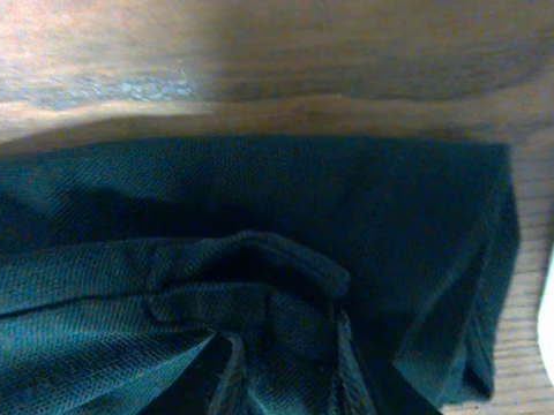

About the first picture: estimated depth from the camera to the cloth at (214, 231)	9.9 cm.
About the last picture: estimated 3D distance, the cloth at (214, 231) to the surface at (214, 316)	2.2 cm.
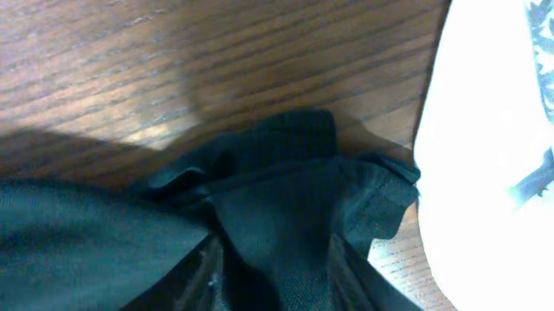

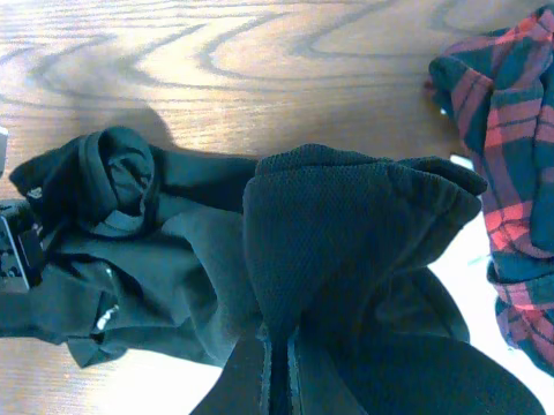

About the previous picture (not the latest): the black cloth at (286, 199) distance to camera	10.4 cm.
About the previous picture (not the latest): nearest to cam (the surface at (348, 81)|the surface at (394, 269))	The surface at (348, 81).
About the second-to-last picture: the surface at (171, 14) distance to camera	10.6 cm.
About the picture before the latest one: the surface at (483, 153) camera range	10.9 cm.
